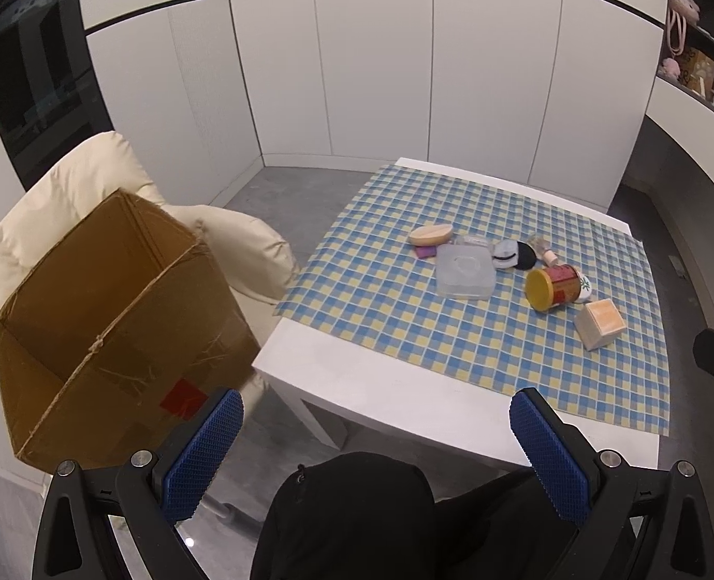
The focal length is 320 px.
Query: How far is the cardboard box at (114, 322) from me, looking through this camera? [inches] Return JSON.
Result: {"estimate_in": 8.1}
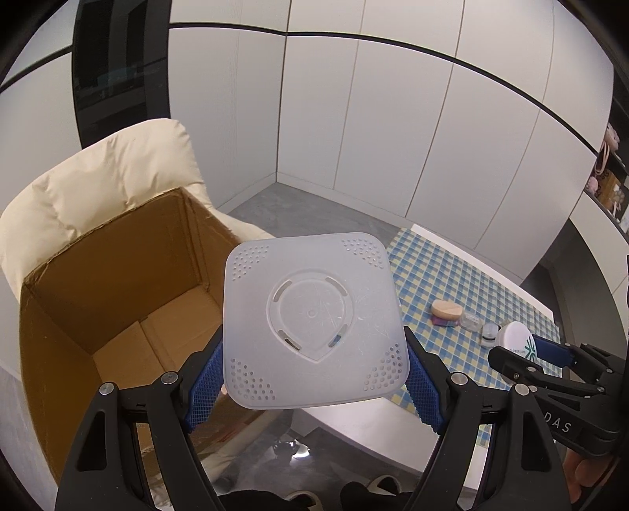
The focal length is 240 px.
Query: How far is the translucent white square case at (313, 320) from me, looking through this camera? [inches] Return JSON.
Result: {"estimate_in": 3.9}
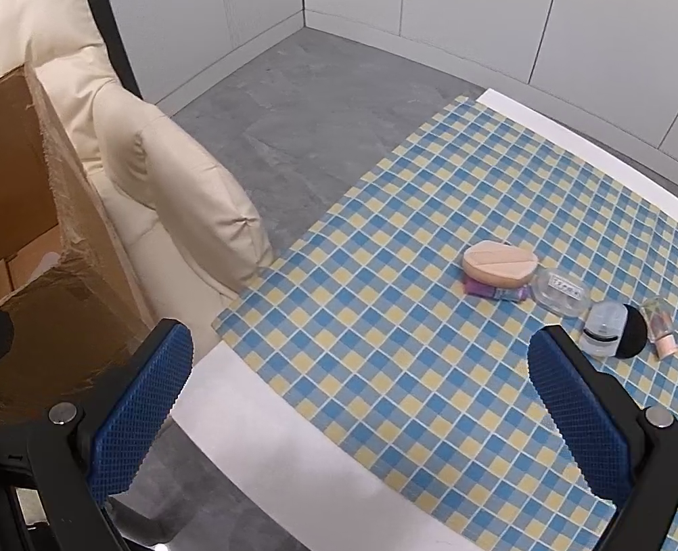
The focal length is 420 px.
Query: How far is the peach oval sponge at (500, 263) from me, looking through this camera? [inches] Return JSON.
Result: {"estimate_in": 13.2}
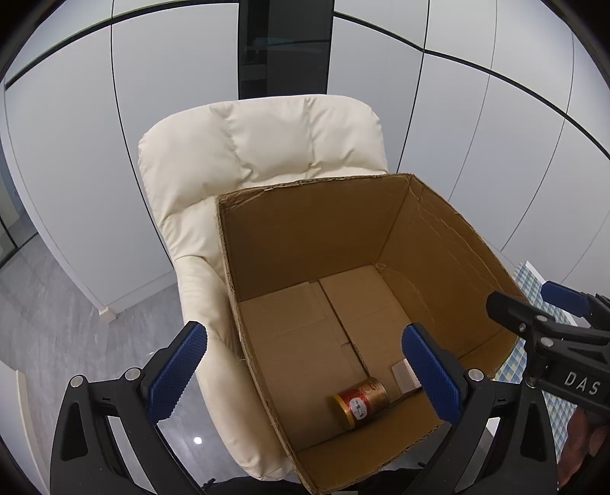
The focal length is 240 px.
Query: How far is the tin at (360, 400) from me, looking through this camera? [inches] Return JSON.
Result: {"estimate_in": 9.7}
